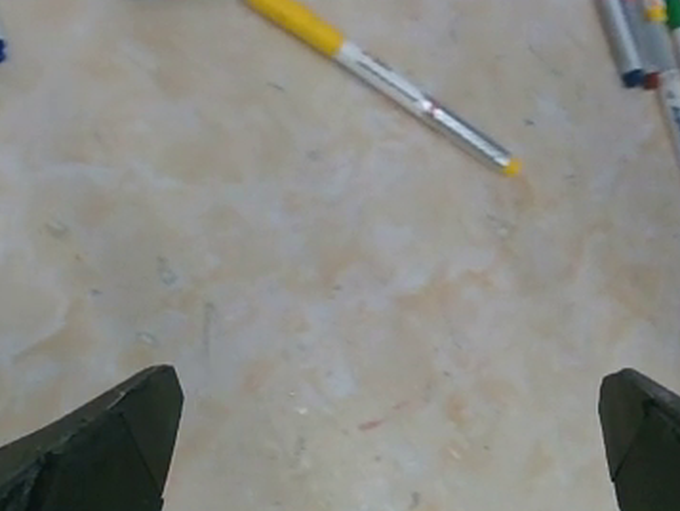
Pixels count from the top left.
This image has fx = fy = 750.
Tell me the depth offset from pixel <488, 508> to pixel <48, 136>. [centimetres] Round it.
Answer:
That's about -4 cm.
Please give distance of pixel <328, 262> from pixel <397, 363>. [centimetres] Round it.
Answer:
roughly 5 cm
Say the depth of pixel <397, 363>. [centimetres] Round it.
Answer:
Maybe 30 cm.
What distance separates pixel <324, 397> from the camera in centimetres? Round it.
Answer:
29 cm from the camera.
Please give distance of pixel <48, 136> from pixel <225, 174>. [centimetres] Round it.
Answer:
It's about 6 cm.
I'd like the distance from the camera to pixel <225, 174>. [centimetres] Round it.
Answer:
Somewhere near 29 cm.
